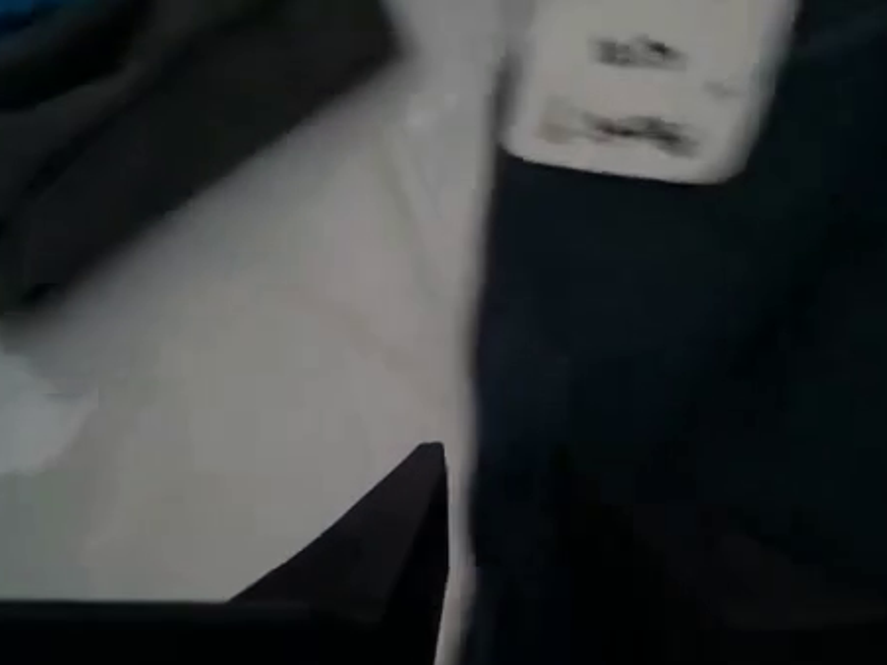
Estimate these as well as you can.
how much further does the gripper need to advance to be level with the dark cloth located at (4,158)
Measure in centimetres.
12.9 centimetres
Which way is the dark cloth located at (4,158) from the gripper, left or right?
left
